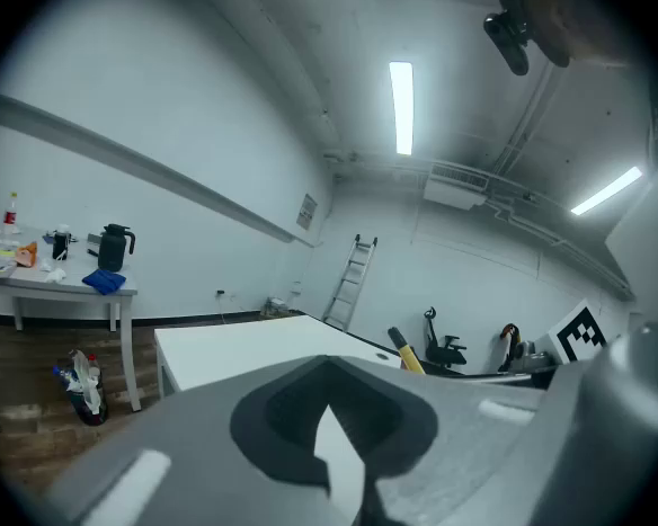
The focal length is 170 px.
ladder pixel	[350, 281]
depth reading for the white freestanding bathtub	not in view
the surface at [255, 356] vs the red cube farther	no red cube visible
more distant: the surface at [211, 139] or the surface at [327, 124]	the surface at [327, 124]
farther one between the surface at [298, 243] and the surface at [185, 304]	the surface at [298, 243]
